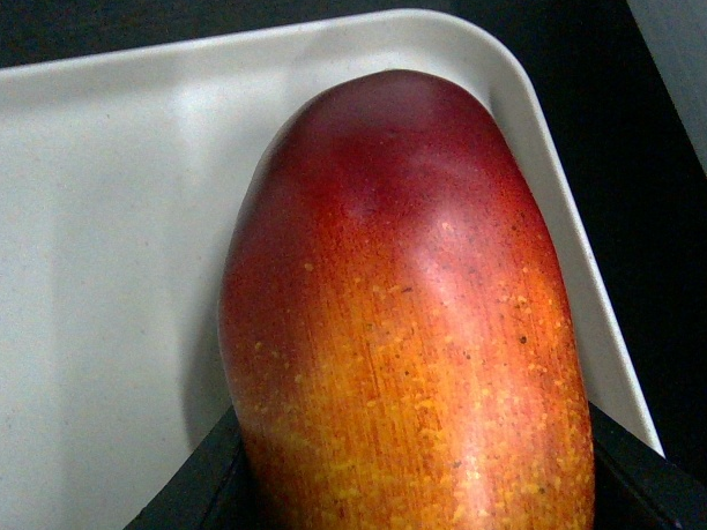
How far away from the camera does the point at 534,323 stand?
0.064 metres

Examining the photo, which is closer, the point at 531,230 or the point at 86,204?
the point at 531,230

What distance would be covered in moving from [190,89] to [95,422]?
0.089 metres

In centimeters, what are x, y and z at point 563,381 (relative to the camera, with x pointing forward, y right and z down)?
(6.4, 2.9, 1.6)

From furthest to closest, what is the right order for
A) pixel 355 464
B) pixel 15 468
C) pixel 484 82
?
pixel 484 82, pixel 15 468, pixel 355 464

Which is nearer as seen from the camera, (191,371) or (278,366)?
(278,366)

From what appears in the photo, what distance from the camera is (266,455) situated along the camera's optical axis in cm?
6.7

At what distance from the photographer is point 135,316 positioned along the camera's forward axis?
11.5 centimetres

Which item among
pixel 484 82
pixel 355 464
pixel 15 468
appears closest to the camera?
pixel 355 464

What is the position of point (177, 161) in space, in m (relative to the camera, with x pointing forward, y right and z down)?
(0.126, -0.047, -0.028)

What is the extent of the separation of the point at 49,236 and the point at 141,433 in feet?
0.186

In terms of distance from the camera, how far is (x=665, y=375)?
11.3 centimetres

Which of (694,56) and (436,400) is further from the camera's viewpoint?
(694,56)

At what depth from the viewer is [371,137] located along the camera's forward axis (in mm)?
72

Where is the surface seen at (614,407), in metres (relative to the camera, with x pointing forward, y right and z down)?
(0.101, 0.058, 0.031)

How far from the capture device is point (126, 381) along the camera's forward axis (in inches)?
4.35

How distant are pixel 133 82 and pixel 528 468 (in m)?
0.132

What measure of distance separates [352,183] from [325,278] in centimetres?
1.5

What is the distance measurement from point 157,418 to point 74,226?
0.055 metres

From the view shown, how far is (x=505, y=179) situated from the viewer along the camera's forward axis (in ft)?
0.238

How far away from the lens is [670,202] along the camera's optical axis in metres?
0.127

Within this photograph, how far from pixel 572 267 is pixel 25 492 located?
0.445 feet

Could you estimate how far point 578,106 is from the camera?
0.441 ft
